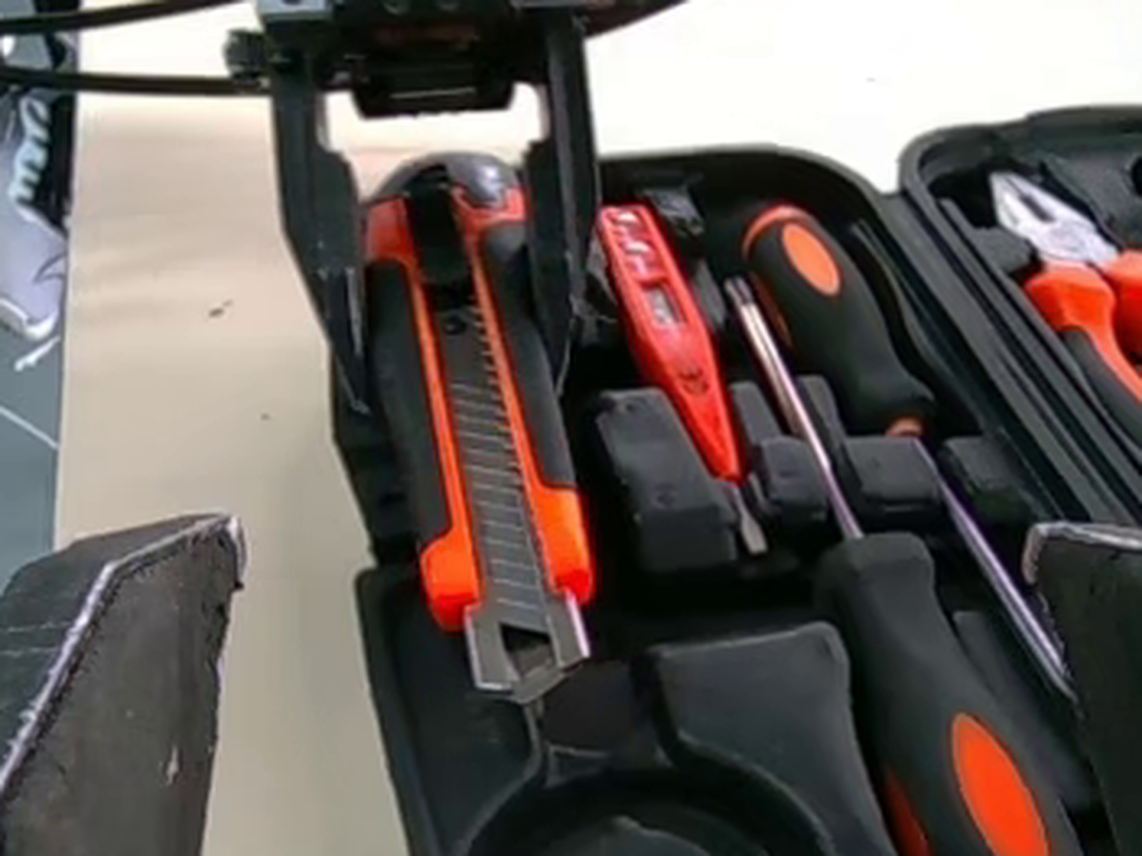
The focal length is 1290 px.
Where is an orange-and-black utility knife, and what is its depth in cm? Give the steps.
Location: (457, 356)
Opposite edges: (395, 446), (561, 413)
Span in the image = √((561 - 395)² + (446 - 413)²) = 169 px
Physical span ≈ 3.1 cm
Distance = focal length · physical span / span in the image = 1290 · 3.1 / 169 = 23.7 cm
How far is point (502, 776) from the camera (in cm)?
21.0
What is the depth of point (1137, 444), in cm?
26.3
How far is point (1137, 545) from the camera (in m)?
0.09
